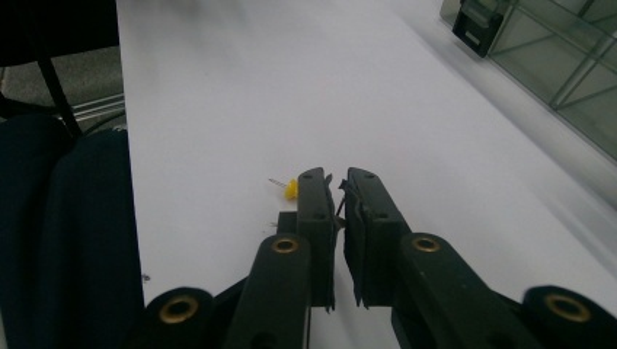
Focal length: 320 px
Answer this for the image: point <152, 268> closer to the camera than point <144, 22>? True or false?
True.
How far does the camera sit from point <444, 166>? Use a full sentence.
The depth of point <444, 166> is 0.15 m.
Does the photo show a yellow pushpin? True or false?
True.
